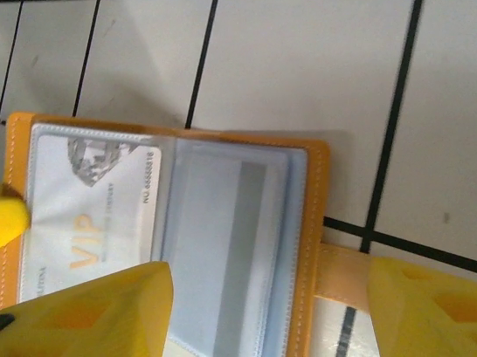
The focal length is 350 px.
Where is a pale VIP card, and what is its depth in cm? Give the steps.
Pixel: (86, 209)
Edge pixels: (31, 212), (154, 222)
Span in pixels = √((154 − 31)² + (222 − 212)²) = 123 px
Physical span ≈ 6.2 cm
Depth = focal length × physical span ÷ span in pixels = 350 × 6.2 ÷ 123 = 17.6 cm
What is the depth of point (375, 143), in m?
0.134
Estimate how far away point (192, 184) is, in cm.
16.5
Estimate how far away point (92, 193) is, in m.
0.167
